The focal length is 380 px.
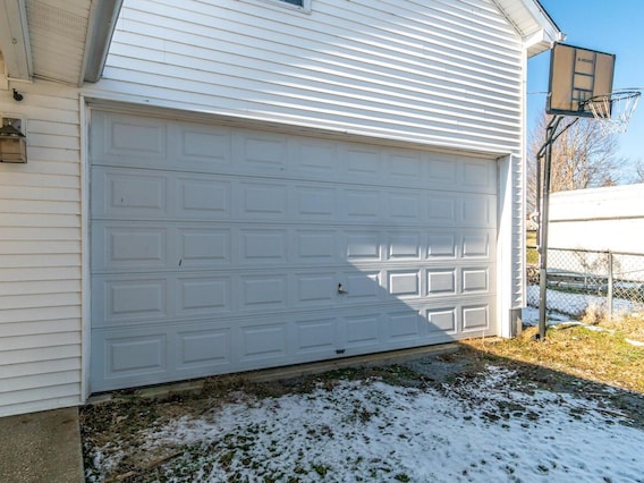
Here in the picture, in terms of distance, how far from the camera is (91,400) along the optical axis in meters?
3.07

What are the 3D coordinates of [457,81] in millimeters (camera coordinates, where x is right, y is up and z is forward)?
(1714, 2031, 4814)

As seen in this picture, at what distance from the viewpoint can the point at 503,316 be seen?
525 centimetres

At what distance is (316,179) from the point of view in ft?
13.6

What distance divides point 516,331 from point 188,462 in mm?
4573

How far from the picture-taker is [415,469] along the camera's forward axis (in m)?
2.30

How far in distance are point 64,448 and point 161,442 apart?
59 centimetres

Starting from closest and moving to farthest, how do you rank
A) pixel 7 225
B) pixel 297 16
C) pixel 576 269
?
1. pixel 7 225
2. pixel 297 16
3. pixel 576 269

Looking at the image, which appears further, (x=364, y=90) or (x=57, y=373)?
(x=364, y=90)

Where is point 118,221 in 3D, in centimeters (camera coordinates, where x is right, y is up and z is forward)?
(-177, 17, 329)

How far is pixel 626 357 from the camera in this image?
4441 mm

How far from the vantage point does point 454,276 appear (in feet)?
16.3

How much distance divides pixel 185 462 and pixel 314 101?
334cm

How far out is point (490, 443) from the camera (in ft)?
8.54

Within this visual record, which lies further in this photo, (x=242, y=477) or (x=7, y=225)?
(x=7, y=225)

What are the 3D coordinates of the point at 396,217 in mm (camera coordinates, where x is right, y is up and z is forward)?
(894, 294, 4581)

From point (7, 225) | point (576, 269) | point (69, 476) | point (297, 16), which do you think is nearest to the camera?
point (69, 476)

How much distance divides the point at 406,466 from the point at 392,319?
7.55 feet

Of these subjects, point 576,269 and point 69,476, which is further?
point 576,269

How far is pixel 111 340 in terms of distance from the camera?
3266 millimetres

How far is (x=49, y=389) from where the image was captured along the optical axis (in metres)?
2.96

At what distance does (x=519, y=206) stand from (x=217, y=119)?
4.14 metres

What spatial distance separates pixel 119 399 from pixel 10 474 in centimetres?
98
